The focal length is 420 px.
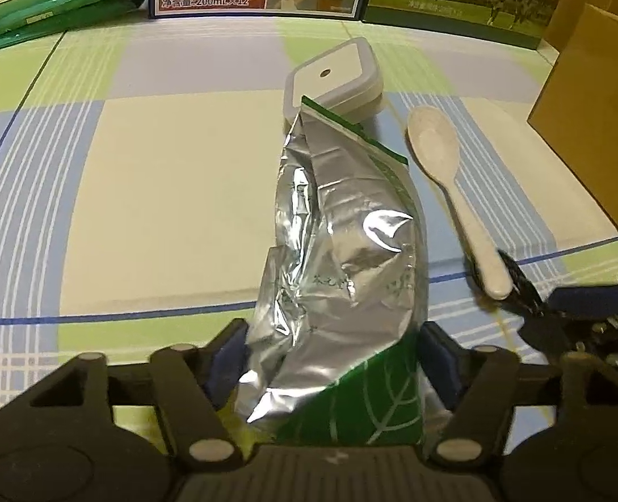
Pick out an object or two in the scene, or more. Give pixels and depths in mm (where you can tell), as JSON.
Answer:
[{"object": "foil pouch", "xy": [340, 261]}, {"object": "worktop", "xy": [113, 182], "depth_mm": 222}]

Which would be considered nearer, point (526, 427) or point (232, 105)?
point (526, 427)

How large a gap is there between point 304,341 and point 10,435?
8.9 cm

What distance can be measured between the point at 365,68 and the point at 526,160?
0.526 ft

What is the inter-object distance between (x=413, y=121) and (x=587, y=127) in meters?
0.15

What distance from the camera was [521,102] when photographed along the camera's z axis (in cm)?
36.4

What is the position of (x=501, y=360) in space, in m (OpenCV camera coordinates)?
(0.046, 0.027, 0.093)

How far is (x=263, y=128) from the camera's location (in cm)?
27.0

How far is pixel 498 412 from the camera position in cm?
7.0

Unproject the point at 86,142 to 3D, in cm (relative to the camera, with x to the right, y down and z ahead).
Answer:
(-14.3, -6.7, 23.8)

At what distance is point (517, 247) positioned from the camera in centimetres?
24.1

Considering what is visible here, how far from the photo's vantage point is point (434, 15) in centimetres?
41.8

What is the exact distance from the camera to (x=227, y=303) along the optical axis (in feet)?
0.63

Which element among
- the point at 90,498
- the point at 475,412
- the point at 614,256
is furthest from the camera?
the point at 614,256

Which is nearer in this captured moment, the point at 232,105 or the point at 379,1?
the point at 232,105

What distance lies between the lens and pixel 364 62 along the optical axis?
241 millimetres

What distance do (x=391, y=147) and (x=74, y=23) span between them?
0.32 m

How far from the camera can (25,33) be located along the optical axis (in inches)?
11.75
